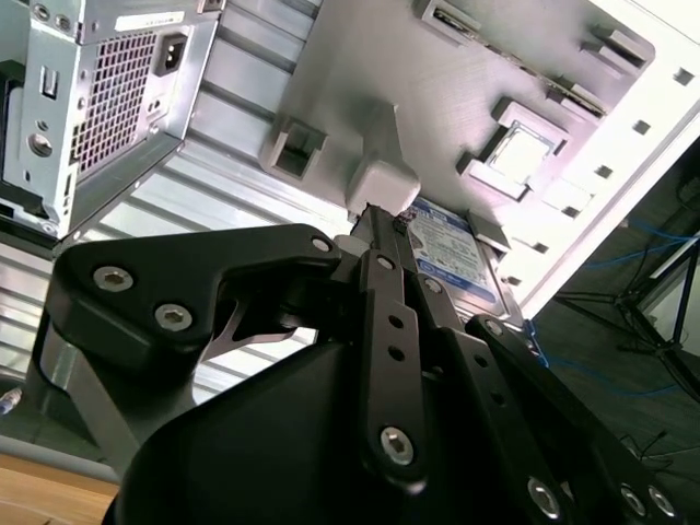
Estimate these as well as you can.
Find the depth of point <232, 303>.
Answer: Roughly 98 millimetres
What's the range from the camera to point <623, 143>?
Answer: Roughly 332 millimetres
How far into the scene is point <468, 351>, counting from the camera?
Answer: Roughly 95 millimetres
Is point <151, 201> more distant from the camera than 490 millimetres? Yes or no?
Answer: No
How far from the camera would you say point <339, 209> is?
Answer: Roughly 370 millimetres
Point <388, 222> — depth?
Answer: Roughly 155 millimetres
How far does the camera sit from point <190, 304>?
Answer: Roughly 76 millimetres
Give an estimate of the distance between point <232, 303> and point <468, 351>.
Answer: Roughly 54 millimetres
